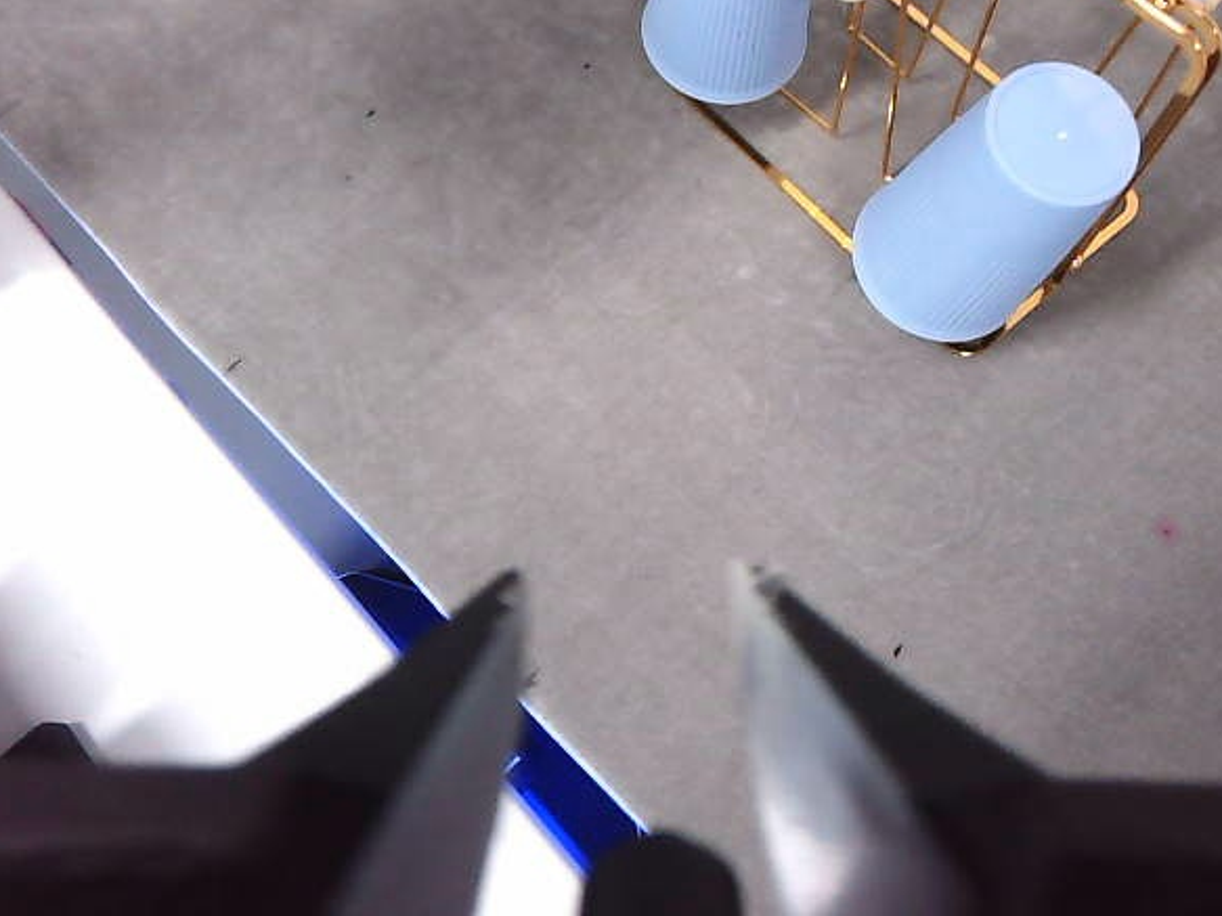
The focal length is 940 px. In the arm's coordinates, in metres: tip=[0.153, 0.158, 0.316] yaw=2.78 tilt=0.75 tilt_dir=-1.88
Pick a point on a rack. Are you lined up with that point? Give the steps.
Rack: pixel (1166, 17)
Spot straight below the gripper: (669, 743)
Error right in the picture ~ 0.168 m
Error up in the picture ~ 0.227 m
Picture right, in the arm's axes = (cos(yaw), sin(yaw)) = (cos(2.78), sin(2.78)) = (-0.935, 0.354)
Picture up, in the arm's axes = (-sin(yaw), cos(yaw)) = (-0.354, -0.935)
Move = error right * picture right + error up * picture up = 0.168 * (-0.935, 0.354) + 0.227 * (-0.354, -0.935) = (-0.237, -0.153) m
Target = tip + move = (0.153, 0.158) + (-0.237, -0.153) = (-0.084, 0.005) m
Distance to move = sqrt((-0.237)**2 + (-0.153)**2) = 0.282 m
Lined up (within 0.02 m)? 0.282 >= 0.02, so no
